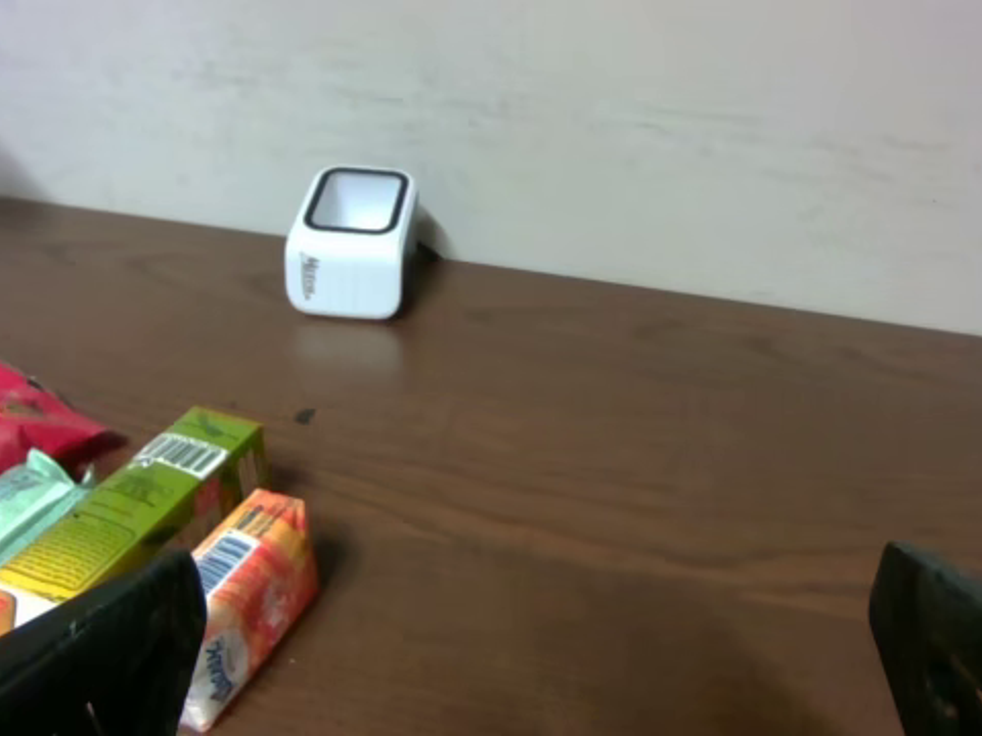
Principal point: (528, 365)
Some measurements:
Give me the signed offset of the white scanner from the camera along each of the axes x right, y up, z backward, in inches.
(-5.1, 3.4, -19.1)

